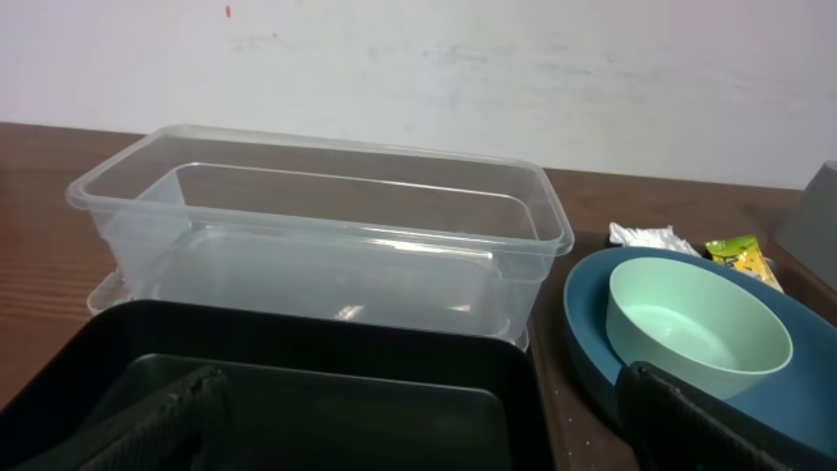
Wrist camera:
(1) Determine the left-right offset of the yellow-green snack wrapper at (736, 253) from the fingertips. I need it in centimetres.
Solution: right 31.1 centimetres
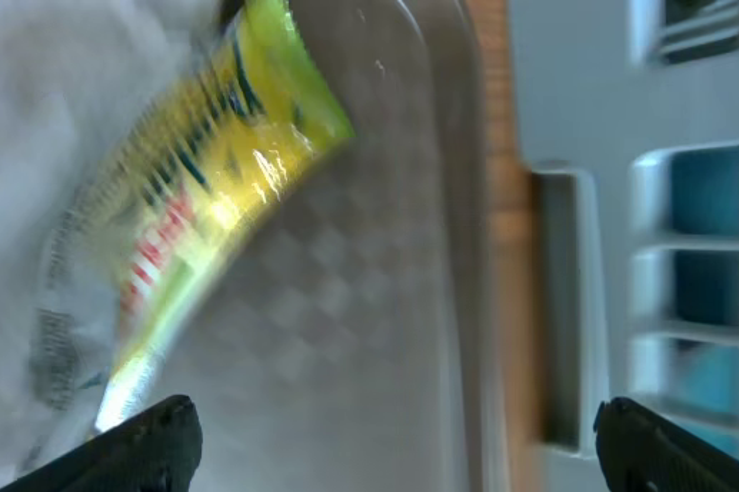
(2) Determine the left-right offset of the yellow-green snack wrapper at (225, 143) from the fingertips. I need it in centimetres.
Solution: left 4.2 centimetres
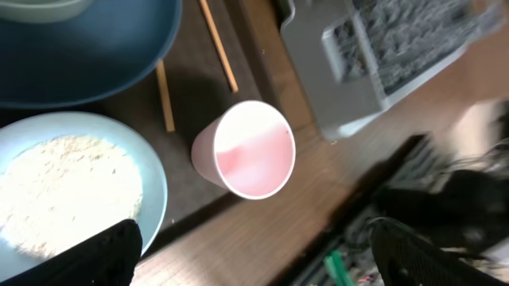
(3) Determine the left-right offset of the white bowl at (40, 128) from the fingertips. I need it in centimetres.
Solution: left 14.0 centimetres
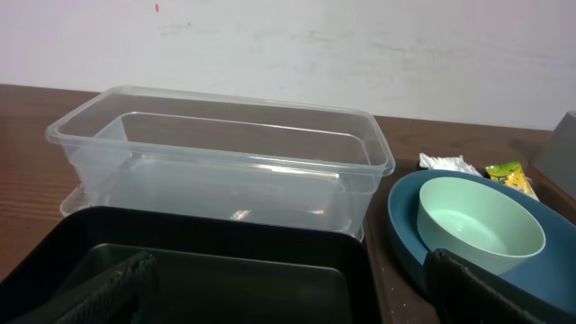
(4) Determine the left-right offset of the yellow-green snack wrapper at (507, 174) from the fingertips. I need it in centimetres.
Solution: right 31.1 centimetres
